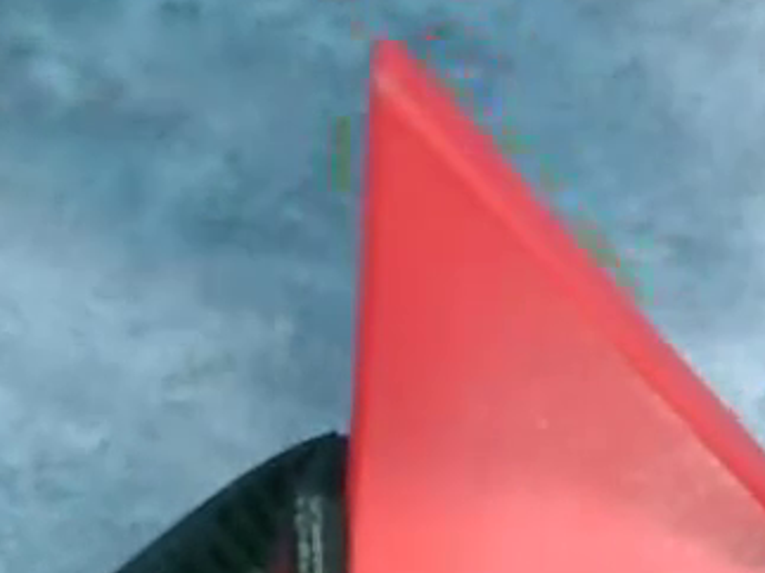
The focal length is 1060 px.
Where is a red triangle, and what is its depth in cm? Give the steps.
Location: (555, 491)
Edges: (355, 403), (740, 424)
Size in pixels = sqrt((740 - 355)^2 + (424 - 403)^2) = 386 px
True size ≈ 3.9 cm
Distance = focal length * true size / size in pixels = 1060 * 3.9 / 386 = 10.7 cm
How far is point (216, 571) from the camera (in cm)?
9.8
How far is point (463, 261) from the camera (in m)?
0.096
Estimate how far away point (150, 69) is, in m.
0.121
